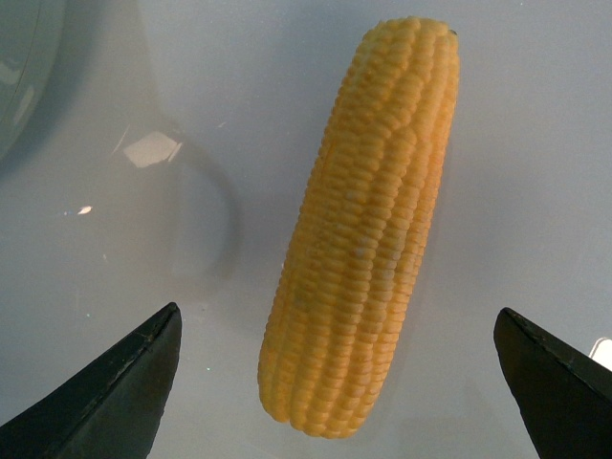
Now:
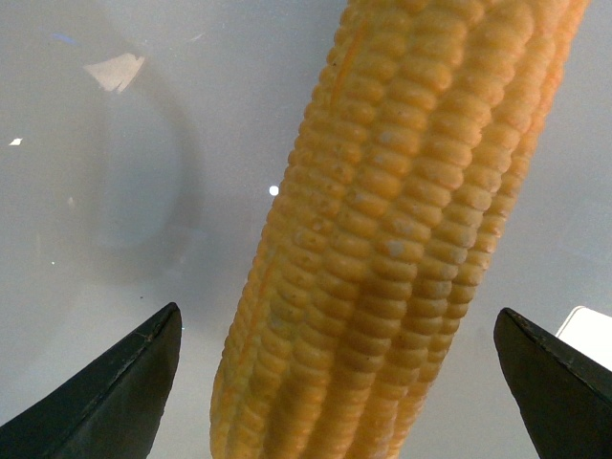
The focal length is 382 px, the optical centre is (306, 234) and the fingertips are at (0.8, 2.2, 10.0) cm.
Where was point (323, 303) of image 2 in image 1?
[324, 287]
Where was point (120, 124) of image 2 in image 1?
[186, 188]
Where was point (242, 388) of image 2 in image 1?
[279, 348]
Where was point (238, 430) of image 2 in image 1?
[279, 374]
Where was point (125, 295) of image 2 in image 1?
[192, 308]
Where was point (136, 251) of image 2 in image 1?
[198, 277]
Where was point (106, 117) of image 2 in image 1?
[177, 183]
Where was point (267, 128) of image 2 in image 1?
[284, 190]
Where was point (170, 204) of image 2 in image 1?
[221, 244]
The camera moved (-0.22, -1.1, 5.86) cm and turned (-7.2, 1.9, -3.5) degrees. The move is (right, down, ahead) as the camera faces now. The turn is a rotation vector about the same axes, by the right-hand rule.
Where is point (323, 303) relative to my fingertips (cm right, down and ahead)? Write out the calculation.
Same point in image 1: (324, 287)
Lens distortion: small
With the camera's turn undone = (324, 287) rotated by (7.2, -1.9, 3.5) degrees = (309, 239)
Disparity in y = 239 - 303 = -64 px
Pixels from centre = 239 - 234 = 5 px
Depth = (focal length * move down - pixels from centre * move ahead) / disparity = (382 * (-1.1) - 5 * 5.86) / (-64) = (-420.2 - 29.3) / (-64) = -449.5 / (-64) = 7.0 cm
Right of the camera = (x - centre x) * depth / focal length = (323 - 306) * 7.0 / 382 = 0.3 cm
Down from the camera = (y - centre y) * depth / focal length = (303 - 234) * 7.0 / 382 = 1.3 cm
Offset = (right, down, depth) - fingertips = (0.3, 1.3, 7.0) - (0.8, 2.2, 10.0) = (-0.5, -0.9, -3.0) cm
Would the fingertips close on that exact spot? no
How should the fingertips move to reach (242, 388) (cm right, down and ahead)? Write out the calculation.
Same point in image 1: (279, 348)
Lens distortion: small
With the camera's turn undone = (279, 348) rotated by (7.2, -1.9, 3.5) degrees = (262, 295)
Disparity in y = 295 - 388 = -93 px
Pixels from centre = 295 - 234 = 61 px
Depth = (focal length * move down - pixels from centre * move ahead) / disparity = (382 * (-1.1) - 61 * 5.86) / (-93) = (-420.2 - 357.46) / (-93) = -777.66 / (-93) = 8.4 cm
Right of the camera = (x - centre x) * depth / focal length = (242 - 306) * 8.4 / 382 = -1.4 cm
Down from the camera = (y - centre y) * depth / focal length = (388 - 234) * 8.4 / 382 = 3.4 cm
Offset = (right, down, depth) - fingertips = (-1.4, 3.4, 8.4) - (0.8, 2.2, 10.0) = (-2.2, 1.2, -1.6) cm
Would the fingertips close on that exact spot? maybe
